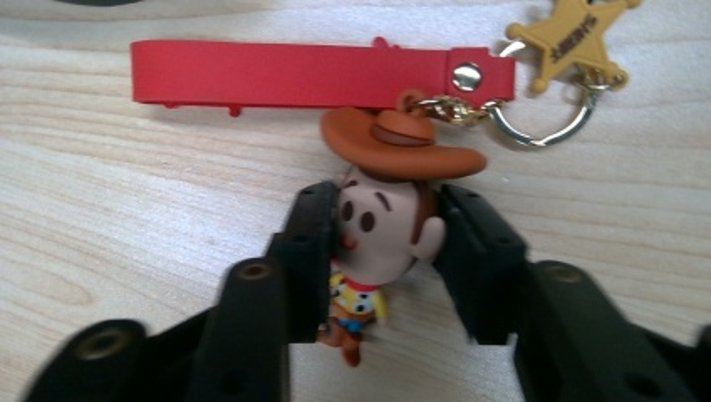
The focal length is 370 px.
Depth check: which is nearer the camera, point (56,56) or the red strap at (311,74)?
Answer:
The red strap at (311,74)
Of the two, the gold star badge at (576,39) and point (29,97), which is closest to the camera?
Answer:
The gold star badge at (576,39)
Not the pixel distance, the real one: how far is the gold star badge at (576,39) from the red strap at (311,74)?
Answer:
2.8 inches
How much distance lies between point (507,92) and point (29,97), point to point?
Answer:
5.9 inches
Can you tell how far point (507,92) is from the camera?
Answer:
3.8 inches
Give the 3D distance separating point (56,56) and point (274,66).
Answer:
3.1 inches
